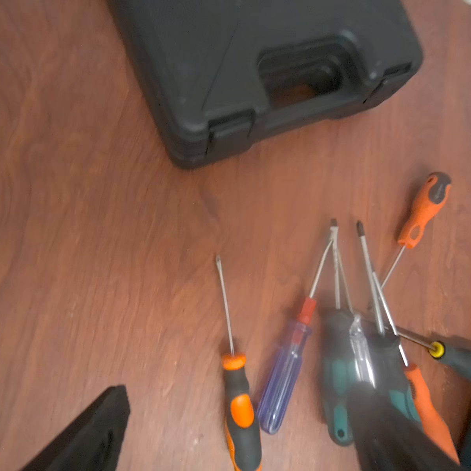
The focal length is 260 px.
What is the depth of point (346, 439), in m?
0.212
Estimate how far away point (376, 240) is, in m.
0.273
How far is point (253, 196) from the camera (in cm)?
24.2
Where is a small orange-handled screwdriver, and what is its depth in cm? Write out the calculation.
Location: (430, 200)
Opposite edges: (381, 284), (445, 173)
Apparent size = √((445 − 381)² + (284 − 173)²) = 128 px
Actual size ≈ 12.9 cm
Distance = focal length × actual size ÷ apparent size = 260 × 12.9 ÷ 128 = 26.2 cm
